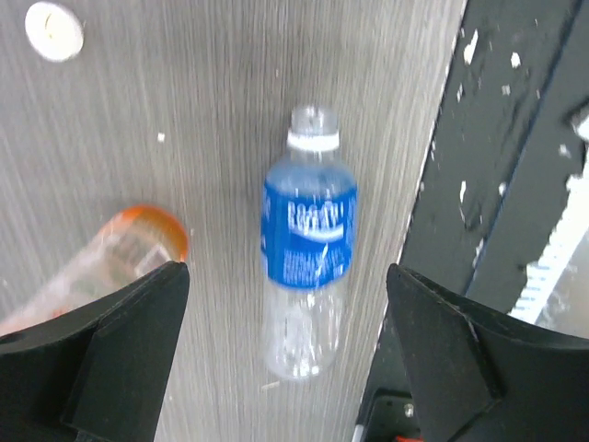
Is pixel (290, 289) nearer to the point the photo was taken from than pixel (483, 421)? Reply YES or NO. NO
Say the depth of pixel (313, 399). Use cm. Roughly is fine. 40 cm
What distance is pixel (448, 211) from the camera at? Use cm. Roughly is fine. 27 cm
